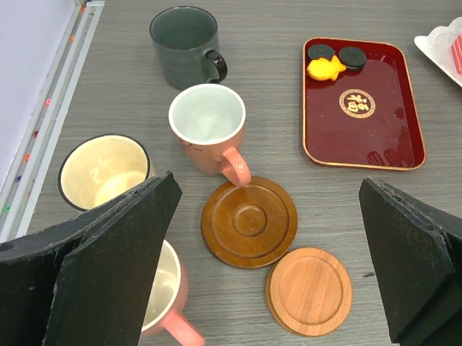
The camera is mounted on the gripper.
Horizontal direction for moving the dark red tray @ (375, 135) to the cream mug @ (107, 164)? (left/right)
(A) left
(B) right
A
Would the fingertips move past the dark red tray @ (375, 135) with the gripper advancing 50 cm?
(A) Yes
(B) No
A
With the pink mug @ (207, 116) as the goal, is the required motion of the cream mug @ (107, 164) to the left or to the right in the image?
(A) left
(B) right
B
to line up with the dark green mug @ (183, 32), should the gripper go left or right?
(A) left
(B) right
A
